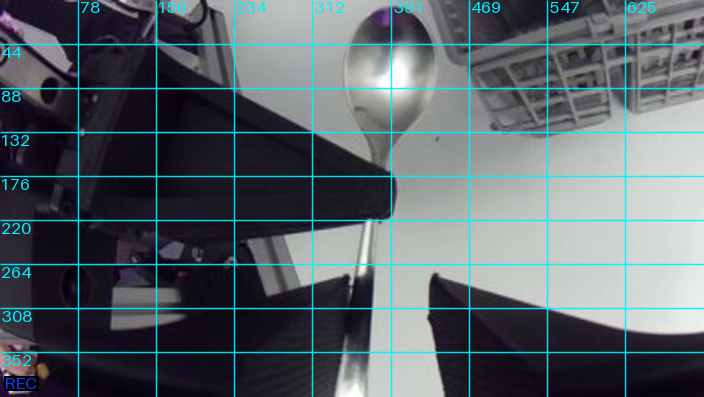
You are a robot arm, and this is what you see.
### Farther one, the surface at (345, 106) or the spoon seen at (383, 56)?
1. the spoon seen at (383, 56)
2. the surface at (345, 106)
2

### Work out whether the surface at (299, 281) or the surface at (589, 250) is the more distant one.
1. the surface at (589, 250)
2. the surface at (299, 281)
2

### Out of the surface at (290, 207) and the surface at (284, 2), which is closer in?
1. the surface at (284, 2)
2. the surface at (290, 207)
2

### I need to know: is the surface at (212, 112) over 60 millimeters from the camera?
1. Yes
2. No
1

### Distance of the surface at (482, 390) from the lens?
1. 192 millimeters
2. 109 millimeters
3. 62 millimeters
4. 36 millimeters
3

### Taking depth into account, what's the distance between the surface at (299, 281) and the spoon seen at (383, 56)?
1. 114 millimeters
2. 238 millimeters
2

